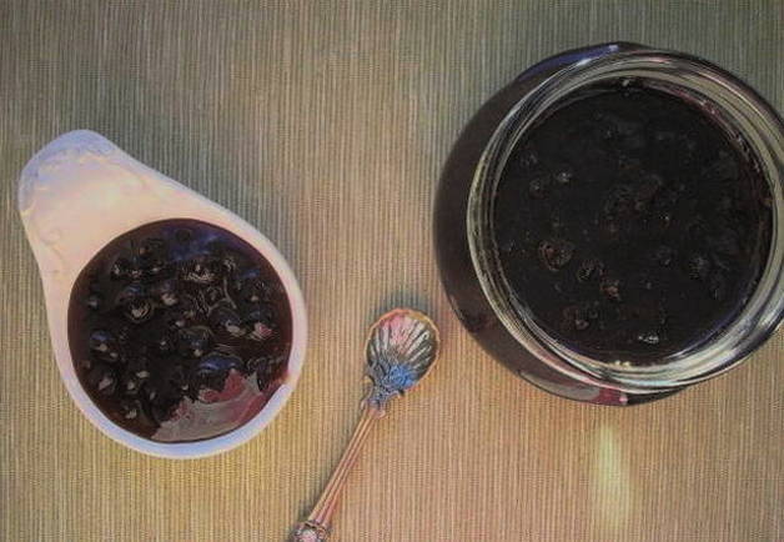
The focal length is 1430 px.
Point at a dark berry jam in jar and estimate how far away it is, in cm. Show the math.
Position in the image: (631, 224)
Opposite edges: (528, 131), (735, 316)
Apparent size = sqrt((735 - 528)**2 + (316 - 131)**2) = 278 px
Real size ~ 6.9 cm
Depth = focal length * real size / apparent size = 1430 * 6.9 / 278 = 35.5 cm
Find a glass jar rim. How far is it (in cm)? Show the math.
Position in the image: (723, 111)
Opposite edges: (628, 391), (653, 51)
Apparent size = sqrt((653 - 628)**2 + (391 - 51)**2) = 341 px
Real size ~ 8.3 cm
Depth = focal length * real size / apparent size = 1430 * 8.3 / 341 = 34.8 cm
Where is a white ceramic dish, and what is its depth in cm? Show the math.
Position in the image: (106, 210)
Opposite edges: (46, 145), (254, 435)
Apparent size = sqrt((254 - 46)**2 + (435 - 145)**2) = 357 px
Real size ~ 9.6 cm
Depth = focal length * real size / apparent size = 1430 * 9.6 / 357 = 38.5 cm
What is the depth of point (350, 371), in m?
0.409
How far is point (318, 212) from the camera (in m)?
0.408
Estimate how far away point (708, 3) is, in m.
0.412
